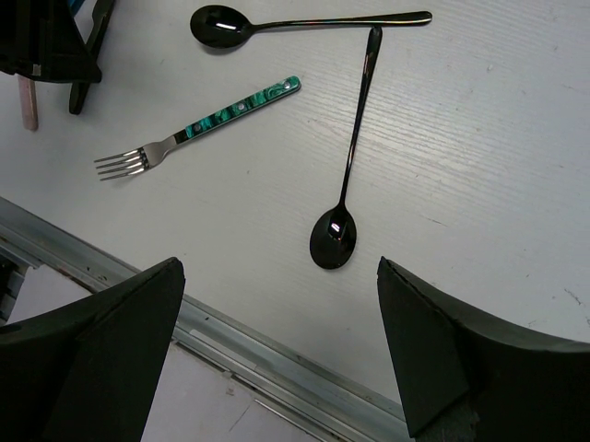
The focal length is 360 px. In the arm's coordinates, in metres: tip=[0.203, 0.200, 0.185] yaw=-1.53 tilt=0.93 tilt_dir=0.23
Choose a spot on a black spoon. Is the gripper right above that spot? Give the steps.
Black spoon: at (333, 239)
Going straight down, the gripper lands at: (334, 249)
Offset right in the image ≈ -0.001 m
Offset up in the image ≈ 0.008 m
Image right, in the arm's axes = (cos(yaw), sin(yaw)) = (cos(-1.53), sin(-1.53)) = (0.041, -0.999)
Image up, in the arm's axes = (-sin(yaw), cos(yaw)) = (0.999, 0.041)
Move = offset right × image right + offset up × image up = -0.001 × (0.041, -0.999) + 0.008 × (0.999, 0.041) = (0.008, 0.001) m
Target = tip + move = (0.203, 0.200) + (0.008, 0.001) = (0.211, 0.201) m
Length of the move = √(0.008² + 0.001²) = 0.008 m
Lined up (within 0.02 m)? 0.008 < 0.02, so yes
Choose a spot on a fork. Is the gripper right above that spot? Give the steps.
Fork: at (132, 163)
Going straight down, the gripper lands at: (334, 249)
Offset right in the image ≈ -0.208 m
Offset up in the image ≈ 0.084 m
Image right, in the arm's axes = (cos(yaw), sin(yaw)) = (cos(-1.53), sin(-1.53)) = (0.041, -0.999)
Image up, in the arm's axes = (-sin(yaw), cos(yaw)) = (0.999, 0.041)
Move = offset right × image right + offset up × image up = -0.208 × (0.041, -0.999) + 0.084 × (0.999, 0.041) = (0.075, 0.211) m
Target = tip + move = (0.203, 0.200) + (0.075, 0.211) = (0.278, 0.411) m
Length of the move = √(0.075² + 0.211²) = 0.224 m
Lined up (within 0.02 m)? 0.224 ≥ 0.02, so no
